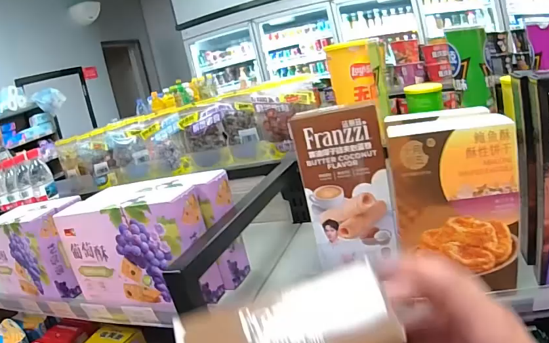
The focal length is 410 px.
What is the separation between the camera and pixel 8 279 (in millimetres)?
549

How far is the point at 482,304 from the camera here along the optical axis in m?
0.171

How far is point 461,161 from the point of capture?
1.000 ft

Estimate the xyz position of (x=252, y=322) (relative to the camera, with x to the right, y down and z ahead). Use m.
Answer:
(-0.009, 0.060, 0.154)

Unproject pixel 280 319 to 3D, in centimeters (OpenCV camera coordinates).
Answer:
(0.2, 5.8, 15.3)

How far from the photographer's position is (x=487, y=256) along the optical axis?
1.037 feet

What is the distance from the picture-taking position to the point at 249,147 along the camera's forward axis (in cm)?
88.4

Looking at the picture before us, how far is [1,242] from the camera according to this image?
52.2 cm

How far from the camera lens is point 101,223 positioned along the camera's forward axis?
0.427m

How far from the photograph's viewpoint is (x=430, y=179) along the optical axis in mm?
316

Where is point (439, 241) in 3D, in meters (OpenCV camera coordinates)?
(0.143, 0.058, 0.326)

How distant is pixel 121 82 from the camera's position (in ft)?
12.725
